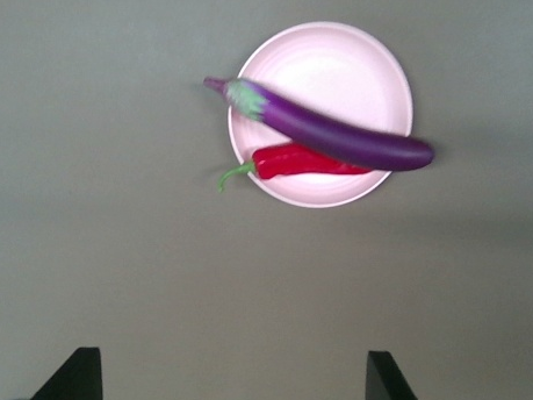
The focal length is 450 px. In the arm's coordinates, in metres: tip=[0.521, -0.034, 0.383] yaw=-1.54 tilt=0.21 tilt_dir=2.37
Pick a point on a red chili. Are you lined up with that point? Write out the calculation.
Red chili: at (290, 158)
Spot straight below the gripper: (301, 186)
Error right in the image ≈ -0.009 m
Error up in the image ≈ 0.036 m
Image right, in the arm's axes = (cos(yaw), sin(yaw)) = (cos(-1.54), sin(-1.54)) = (0.031, -1.000)
Image up, in the arm's axes = (-sin(yaw), cos(yaw)) = (1.000, 0.031)
Move = error right × image right + error up × image up = -0.009 × (0.031, -1.000) + 0.036 × (1.000, 0.031) = (0.036, 0.010) m
New position = tip + move = (0.521, -0.034) + (0.036, 0.010) = (0.557, -0.024) m
Length of the move = √(0.036² + 0.010²) = 0.037 m
Lined up (within 0.02 m)? 0.037 ≥ 0.02, so no
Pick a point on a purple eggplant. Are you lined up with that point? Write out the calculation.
Purple eggplant: at (360, 147)
Spot straight below the gripper: (301, 186)
Error right in the image ≈ 0.064 m
Error up in the image ≈ 0.050 m
Image right, in the arm's axes = (cos(yaw), sin(yaw)) = (cos(-1.54), sin(-1.54)) = (0.031, -1.000)
Image up, in the arm's axes = (-sin(yaw), cos(yaw)) = (1.000, 0.031)
Move = error right × image right + error up × image up = 0.064 × (0.031, -1.000) + 0.050 × (1.000, 0.031) = (0.052, -0.062) m
New position = tip + move = (0.521, -0.034) + (0.052, -0.062) = (0.573, -0.096) m
Length of the move = √(0.052² + (-0.062)²) = 0.081 m
Lined up (within 0.02 m)? 0.081 ≥ 0.02, so no
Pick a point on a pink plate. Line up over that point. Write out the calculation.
Pink plate: at (326, 65)
Spot straight below the gripper: (301, 186)
Error right in the image ≈ 0.029 m
Error up in the image ≈ 0.134 m
Image right, in the arm's axes = (cos(yaw), sin(yaw)) = (cos(-1.54), sin(-1.54)) = (0.031, -1.000)
Image up, in the arm's axes = (-sin(yaw), cos(yaw)) = (1.000, 0.031)
Move = error right × image right + error up × image up = 0.029 × (0.031, -1.000) + 0.134 × (1.000, 0.031) = (0.135, -0.025) m
New position = tip + move = (0.521, -0.034) + (0.135, -0.025) = (0.656, -0.059) m
Length of the move = √(0.135² + (-0.025)²) = 0.137 m
Lined up before the move (within 0.02 m)? 0.137 ≥ 0.02, so no
